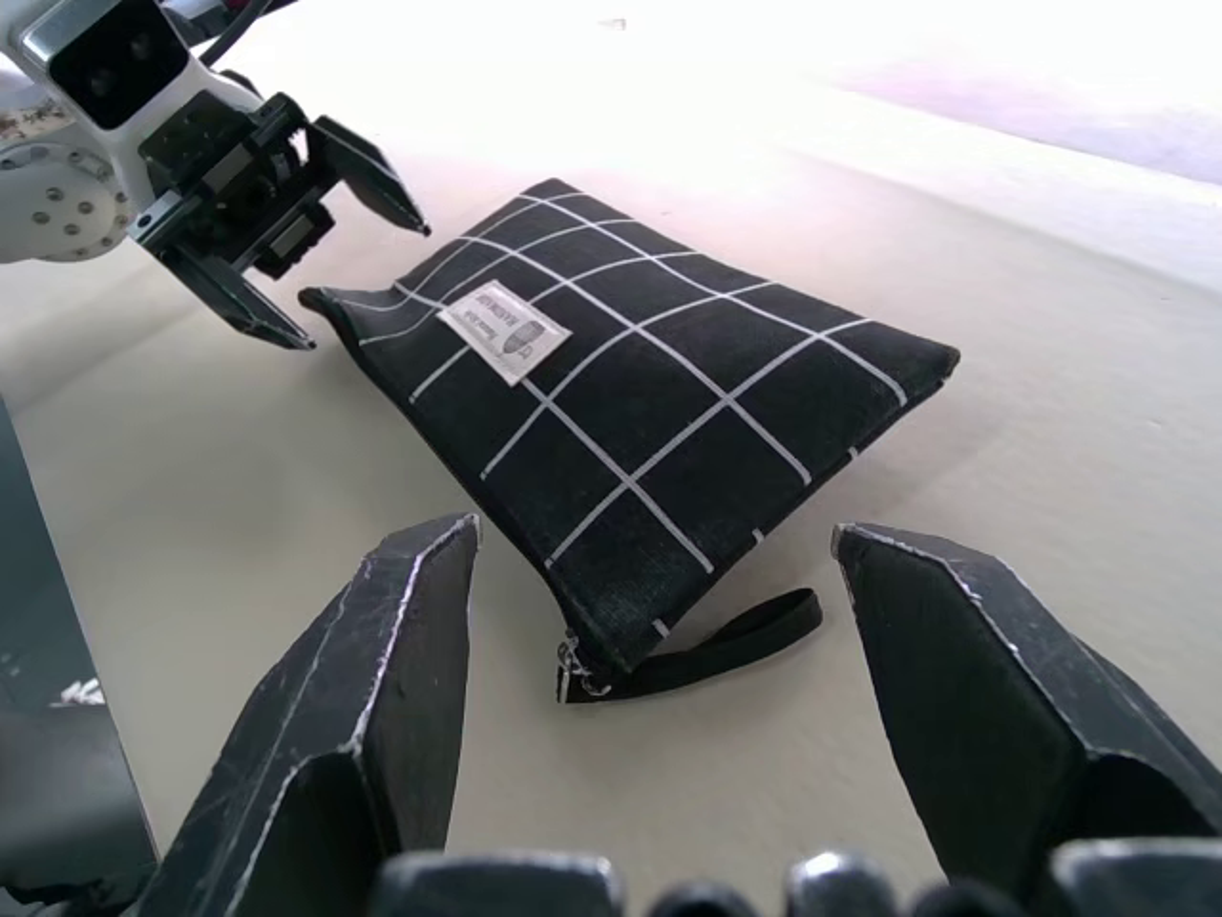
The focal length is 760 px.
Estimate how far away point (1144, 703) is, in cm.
6.1
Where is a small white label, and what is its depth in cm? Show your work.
Location: (493, 319)
Endpoints: (479, 352), (526, 302)
Apparent size = sqrt((526 - 479)^2 + (352 - 302)^2) = 69 px
Real size ≈ 2.4 cm
Depth = focal length * real size / apparent size = 760 * 2.4 / 69 = 26.4 cm
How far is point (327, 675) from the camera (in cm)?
6.3
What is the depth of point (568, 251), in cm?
28.0
